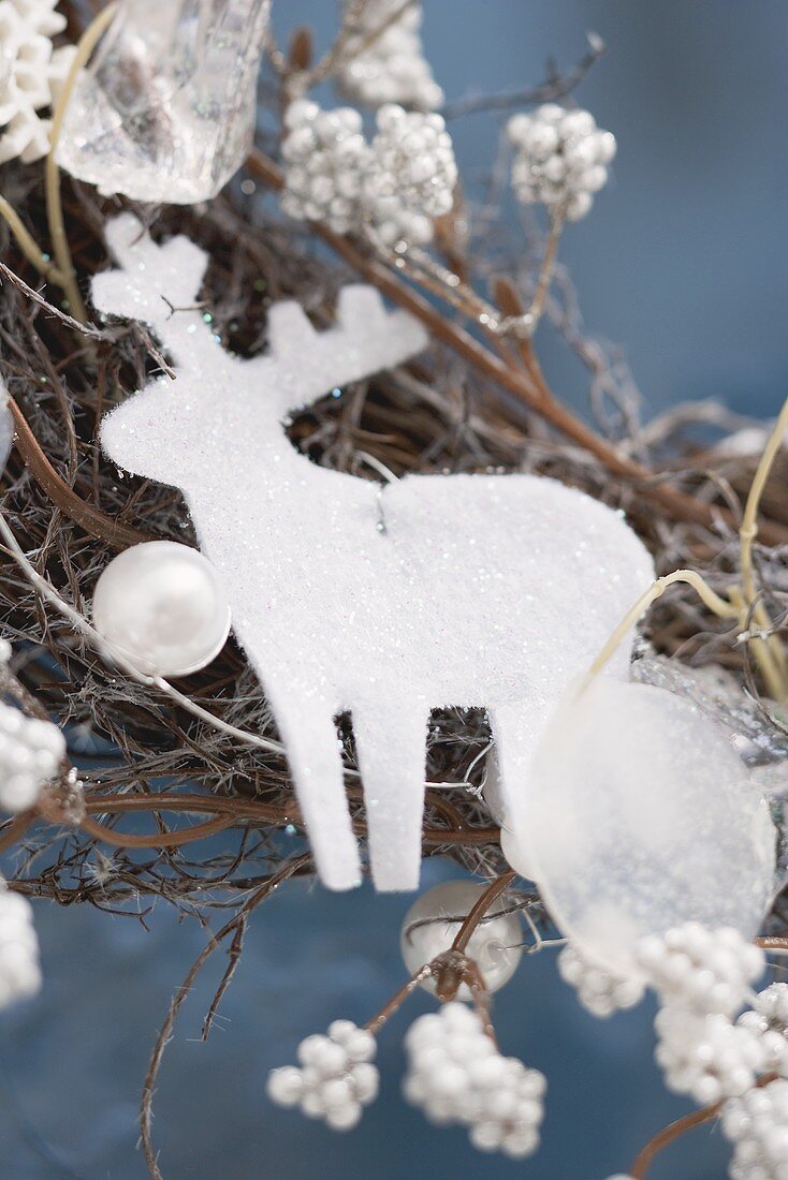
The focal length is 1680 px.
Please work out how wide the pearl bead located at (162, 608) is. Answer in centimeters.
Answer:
1.3 cm.
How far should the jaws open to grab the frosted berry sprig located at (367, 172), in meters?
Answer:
0.021 m.
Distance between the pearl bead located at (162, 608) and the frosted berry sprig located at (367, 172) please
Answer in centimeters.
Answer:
7.0 cm.
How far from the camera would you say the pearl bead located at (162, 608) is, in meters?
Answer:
0.157 m.
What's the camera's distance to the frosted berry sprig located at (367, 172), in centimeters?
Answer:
20.1 cm.
